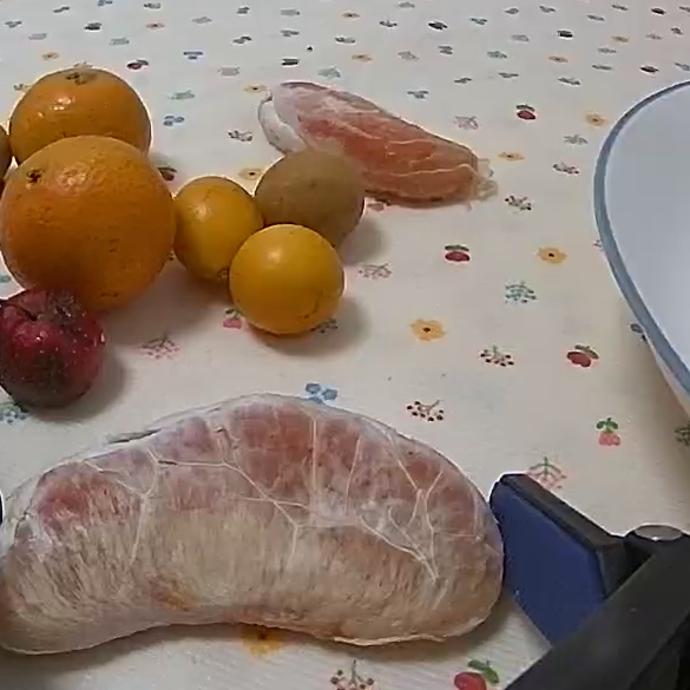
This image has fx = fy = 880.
For the pomelo wedge, the width is 40 millimeters.
The longest side of the pomelo wedge is approximately 83 millimeters.
Along the camera's viewing axis, the pomelo wedge is 142 millimeters out.
